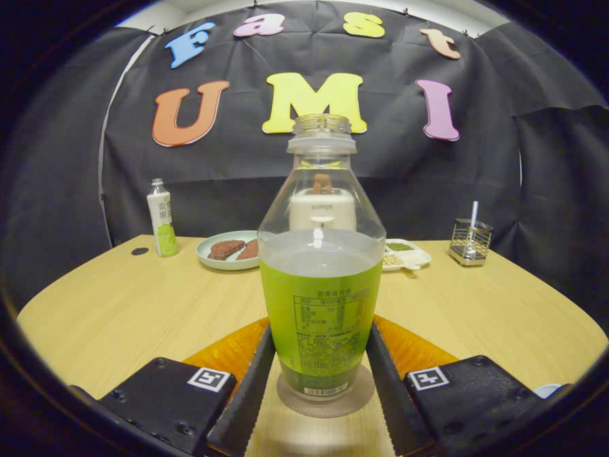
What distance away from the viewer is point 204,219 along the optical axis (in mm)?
679

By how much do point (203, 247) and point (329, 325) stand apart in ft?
1.573

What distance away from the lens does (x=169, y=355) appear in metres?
0.170

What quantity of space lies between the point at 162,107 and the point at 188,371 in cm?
92.6

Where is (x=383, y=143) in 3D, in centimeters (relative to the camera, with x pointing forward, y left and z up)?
(60.8, -23.9, 30.6)

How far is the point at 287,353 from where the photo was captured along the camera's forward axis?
11.0 cm

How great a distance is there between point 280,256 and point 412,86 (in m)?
0.834

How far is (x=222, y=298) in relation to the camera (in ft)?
1.058

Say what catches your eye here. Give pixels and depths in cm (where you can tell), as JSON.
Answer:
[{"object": "round coaster", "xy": [326, 408]}, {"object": "bench", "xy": [138, 310]}, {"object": "small white bottle", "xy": [162, 218], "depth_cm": 45.3}, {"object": "wire holder", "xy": [470, 241]}]

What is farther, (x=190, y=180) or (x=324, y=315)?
(x=190, y=180)

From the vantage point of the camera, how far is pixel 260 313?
0.288m

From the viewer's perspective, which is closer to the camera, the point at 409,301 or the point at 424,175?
the point at 409,301

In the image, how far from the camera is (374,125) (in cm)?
59.8

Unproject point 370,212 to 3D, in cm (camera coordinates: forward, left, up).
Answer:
(10.3, -3.2, 0.9)

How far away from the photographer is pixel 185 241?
24.74 inches

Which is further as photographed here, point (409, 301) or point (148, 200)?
point (148, 200)

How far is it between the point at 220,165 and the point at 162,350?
0.612m

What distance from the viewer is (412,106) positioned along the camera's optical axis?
1.857 ft
